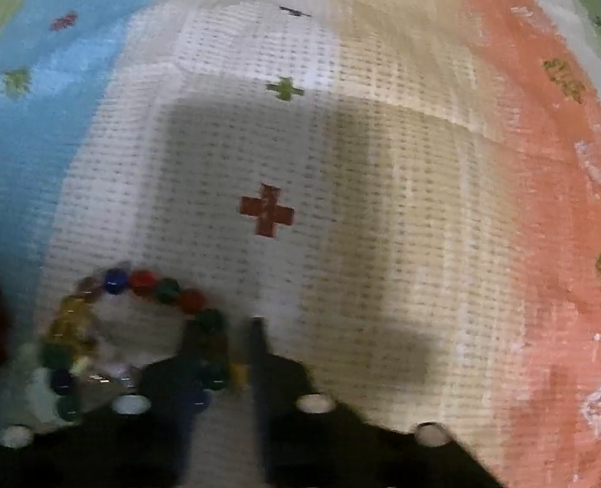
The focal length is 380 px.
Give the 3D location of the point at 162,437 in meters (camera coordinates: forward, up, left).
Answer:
(0.064, -0.039, 0.026)

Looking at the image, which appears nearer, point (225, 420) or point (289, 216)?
point (225, 420)

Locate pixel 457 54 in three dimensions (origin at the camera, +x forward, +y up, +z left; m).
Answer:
(0.182, 0.105, -0.093)

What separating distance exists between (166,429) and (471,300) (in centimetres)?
11.8

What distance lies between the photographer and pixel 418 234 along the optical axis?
0.462 feet

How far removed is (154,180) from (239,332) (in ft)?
0.21

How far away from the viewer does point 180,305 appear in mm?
119

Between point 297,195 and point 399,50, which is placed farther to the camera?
point 399,50

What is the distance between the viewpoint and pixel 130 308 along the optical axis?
118 millimetres

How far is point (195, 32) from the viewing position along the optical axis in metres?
0.16

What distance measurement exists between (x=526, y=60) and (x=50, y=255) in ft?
0.94

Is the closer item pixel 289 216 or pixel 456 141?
pixel 289 216

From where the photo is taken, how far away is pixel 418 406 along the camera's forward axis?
4.76 inches

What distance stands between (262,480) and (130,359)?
6.0 centimetres

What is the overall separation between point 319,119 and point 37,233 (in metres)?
0.12

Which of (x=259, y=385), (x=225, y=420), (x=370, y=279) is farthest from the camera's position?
(x=370, y=279)

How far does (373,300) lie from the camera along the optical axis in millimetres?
130

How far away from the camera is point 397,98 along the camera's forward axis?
0.529ft

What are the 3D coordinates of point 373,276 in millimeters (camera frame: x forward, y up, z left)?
(133, -11, -26)

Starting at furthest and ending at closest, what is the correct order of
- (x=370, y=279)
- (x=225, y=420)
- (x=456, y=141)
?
1. (x=456, y=141)
2. (x=370, y=279)
3. (x=225, y=420)

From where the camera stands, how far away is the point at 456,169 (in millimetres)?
154

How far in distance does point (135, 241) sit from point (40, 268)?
41 mm

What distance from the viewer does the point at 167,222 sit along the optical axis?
0.13m
